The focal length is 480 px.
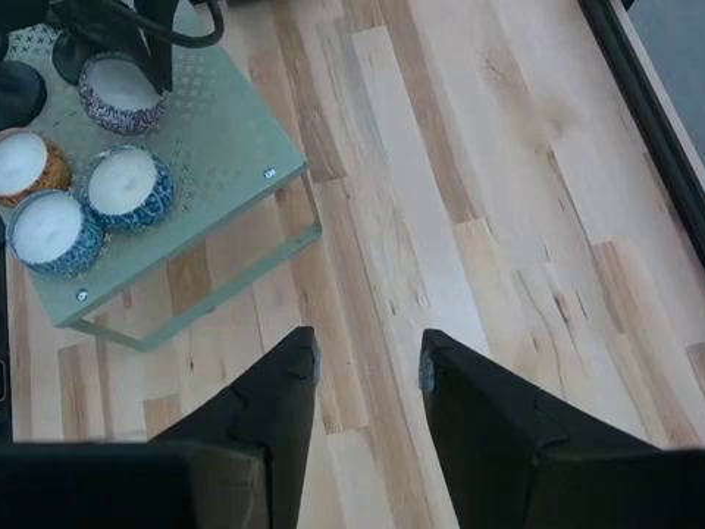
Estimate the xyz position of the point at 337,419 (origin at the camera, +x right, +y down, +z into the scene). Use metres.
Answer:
(-0.016, 0.152, 0.467)

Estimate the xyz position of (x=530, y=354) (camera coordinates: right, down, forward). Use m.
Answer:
(0.174, 0.088, 0.478)

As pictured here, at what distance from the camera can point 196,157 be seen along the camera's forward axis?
37.6 centimetres

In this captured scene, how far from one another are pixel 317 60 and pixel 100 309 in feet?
1.256

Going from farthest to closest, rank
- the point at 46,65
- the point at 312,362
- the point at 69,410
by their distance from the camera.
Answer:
the point at 69,410 > the point at 46,65 > the point at 312,362

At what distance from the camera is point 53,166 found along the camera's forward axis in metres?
0.344

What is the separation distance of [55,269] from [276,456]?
1.108ft

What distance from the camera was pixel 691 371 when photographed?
1.535ft

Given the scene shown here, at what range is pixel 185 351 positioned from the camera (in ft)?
1.600

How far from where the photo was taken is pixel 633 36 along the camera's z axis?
560 mm

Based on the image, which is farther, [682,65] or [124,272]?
[682,65]

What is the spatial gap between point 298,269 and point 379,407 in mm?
163

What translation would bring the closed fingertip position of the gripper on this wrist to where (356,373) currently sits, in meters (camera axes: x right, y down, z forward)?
(-0.001, 0.091, 0.369)

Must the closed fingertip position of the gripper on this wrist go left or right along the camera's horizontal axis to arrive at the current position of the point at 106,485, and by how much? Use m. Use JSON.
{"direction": "left", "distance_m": 0.022}

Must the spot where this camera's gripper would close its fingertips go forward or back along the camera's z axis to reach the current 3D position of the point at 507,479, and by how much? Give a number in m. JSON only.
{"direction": "back", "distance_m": 0.042}

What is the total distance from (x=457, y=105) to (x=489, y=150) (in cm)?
6.7

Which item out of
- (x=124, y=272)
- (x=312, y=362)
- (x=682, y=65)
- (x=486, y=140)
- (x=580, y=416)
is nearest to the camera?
(x=580, y=416)

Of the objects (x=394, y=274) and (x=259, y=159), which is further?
(x=394, y=274)

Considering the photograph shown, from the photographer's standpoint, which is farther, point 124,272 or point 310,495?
point 310,495

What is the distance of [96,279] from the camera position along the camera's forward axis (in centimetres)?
35.2

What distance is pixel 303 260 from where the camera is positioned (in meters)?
0.511

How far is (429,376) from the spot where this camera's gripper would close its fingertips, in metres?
0.017

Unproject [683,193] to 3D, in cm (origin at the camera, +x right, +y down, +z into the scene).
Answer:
(33.5, -7.2, 50.3)

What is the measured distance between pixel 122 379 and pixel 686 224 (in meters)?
0.600

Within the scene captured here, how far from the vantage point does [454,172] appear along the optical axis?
531 mm

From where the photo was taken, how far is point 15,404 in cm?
47.5

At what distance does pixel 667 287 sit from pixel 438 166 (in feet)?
0.844
